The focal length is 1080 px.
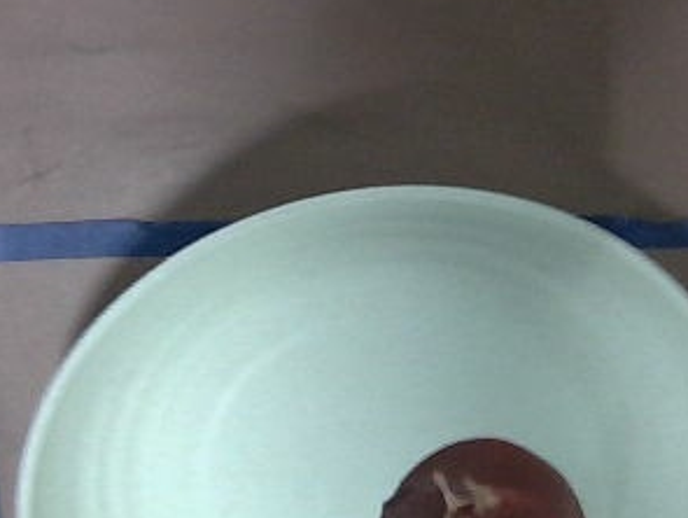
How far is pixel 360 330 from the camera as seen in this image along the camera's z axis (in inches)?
11.88

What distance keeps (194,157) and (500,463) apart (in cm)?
15.7

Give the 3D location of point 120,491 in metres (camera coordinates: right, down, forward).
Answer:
(-0.065, 0.067, 0.317)

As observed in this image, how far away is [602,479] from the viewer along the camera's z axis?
32.0cm

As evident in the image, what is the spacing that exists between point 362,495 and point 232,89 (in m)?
0.13

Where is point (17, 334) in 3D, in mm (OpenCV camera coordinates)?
(-90, 21, 305)

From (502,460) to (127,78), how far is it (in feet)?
0.54

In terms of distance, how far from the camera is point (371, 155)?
287 mm

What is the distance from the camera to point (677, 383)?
297 millimetres

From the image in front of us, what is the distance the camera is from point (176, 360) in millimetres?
303

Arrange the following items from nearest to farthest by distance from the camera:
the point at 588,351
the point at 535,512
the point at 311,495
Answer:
the point at 535,512, the point at 588,351, the point at 311,495

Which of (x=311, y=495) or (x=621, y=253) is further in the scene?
(x=311, y=495)

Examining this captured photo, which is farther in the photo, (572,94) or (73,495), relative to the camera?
(73,495)

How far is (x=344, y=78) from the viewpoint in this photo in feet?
0.92

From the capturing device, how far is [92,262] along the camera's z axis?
0.975ft

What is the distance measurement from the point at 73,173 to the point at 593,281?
0.14m

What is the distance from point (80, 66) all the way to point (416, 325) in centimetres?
11.2

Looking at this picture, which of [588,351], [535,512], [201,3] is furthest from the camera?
[588,351]

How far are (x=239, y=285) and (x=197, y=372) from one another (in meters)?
0.03

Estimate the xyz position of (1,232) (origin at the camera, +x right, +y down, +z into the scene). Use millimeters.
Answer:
(-91, -7, 294)

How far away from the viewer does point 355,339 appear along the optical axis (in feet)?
0.99

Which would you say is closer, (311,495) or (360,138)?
(360,138)

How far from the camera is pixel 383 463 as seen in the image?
1.053ft
